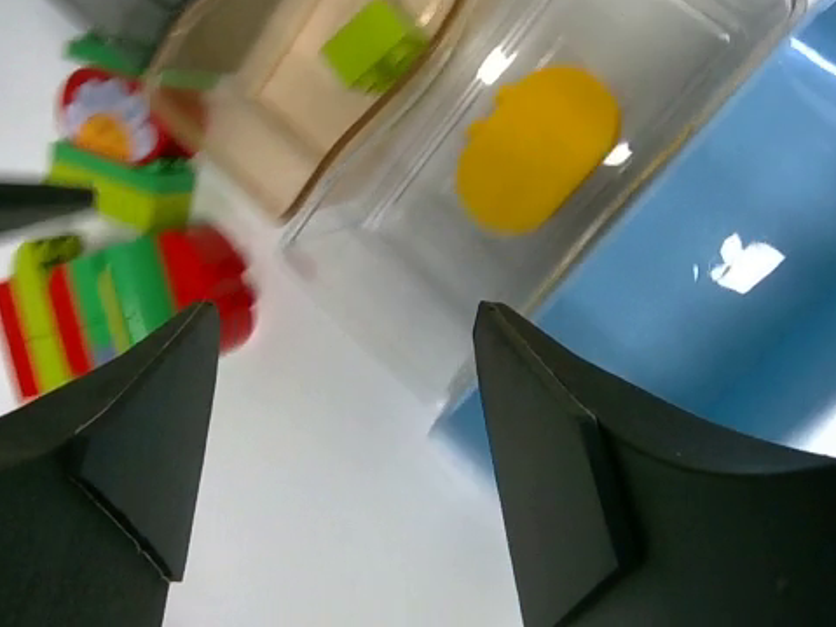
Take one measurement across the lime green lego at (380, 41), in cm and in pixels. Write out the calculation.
True size: about 3.4 cm
Edges: (342, 80), (407, 15)
Size in pixels = sqrt((407 - 342)^2 + (80 - 15)^2) = 92 px
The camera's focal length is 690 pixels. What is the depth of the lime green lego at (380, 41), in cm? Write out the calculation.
Depth = focal length * true size / size in pixels = 690 * 3.4 / 92 = 25.5 cm
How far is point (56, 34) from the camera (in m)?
0.358
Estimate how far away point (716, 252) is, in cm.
24.6
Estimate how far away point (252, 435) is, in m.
0.335
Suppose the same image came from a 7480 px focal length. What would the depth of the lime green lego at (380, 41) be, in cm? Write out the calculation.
Depth = focal length * true size / size in pixels = 7480 * 3.4 / 92 = 276.4 cm
